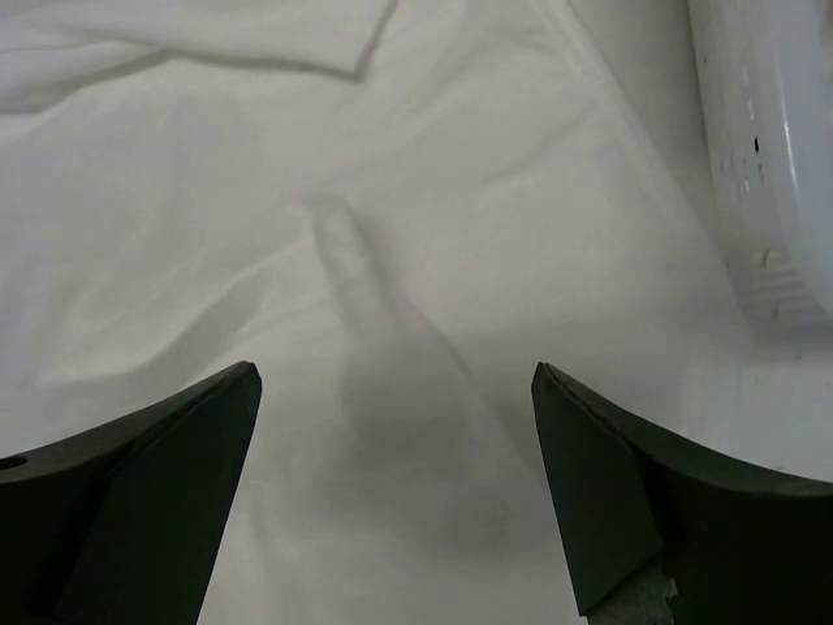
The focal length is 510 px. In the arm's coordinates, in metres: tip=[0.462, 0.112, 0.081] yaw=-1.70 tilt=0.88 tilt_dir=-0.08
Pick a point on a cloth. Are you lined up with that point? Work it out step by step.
Cloth: at (259, 195)
Spot straight below the gripper: (411, 356)
Error right in the image ≈ -0.065 m
Error up in the image ≈ 0.069 m
Image right, in the arm's axes = (cos(yaw), sin(yaw)) = (cos(-1.70), sin(-1.70)) = (-0.129, -0.992)
Image up, in the arm's axes = (-sin(yaw), cos(yaw)) = (0.992, -0.129)
Move = error right × image right + error up × image up = -0.065 × (-0.129, -0.992) + 0.069 × (0.992, -0.129) = (0.077, 0.056) m
Goal = tip + move = (0.462, 0.112) + (0.077, 0.056) = (0.539, 0.168) m
Distance to move = √(0.077² + 0.056²) = 0.095 m
Lined up (within 0.02 m)? 0.095 ≥ 0.02, so no
